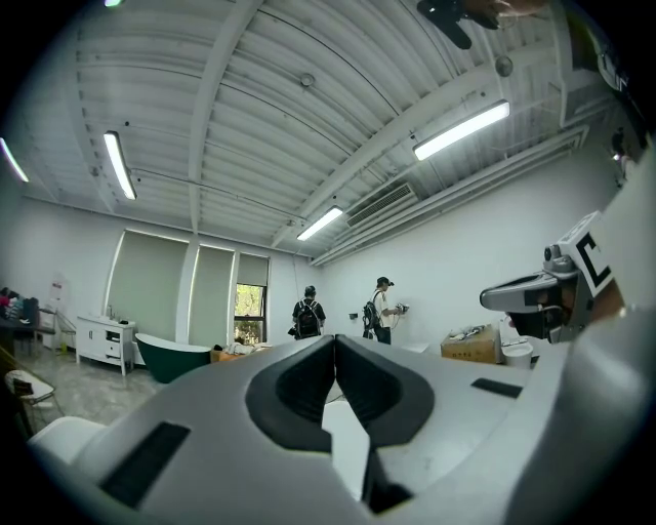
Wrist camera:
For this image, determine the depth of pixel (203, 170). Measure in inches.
Looks like 60.6 in.

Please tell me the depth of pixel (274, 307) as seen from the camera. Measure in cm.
Depth: 333.0 cm.

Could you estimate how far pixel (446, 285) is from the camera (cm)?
That's 202.5 cm.

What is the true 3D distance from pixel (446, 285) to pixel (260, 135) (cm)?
It comes to 312.9 cm.

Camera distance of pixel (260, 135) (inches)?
Close to 51.4 in.

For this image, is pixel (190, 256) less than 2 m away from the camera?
no

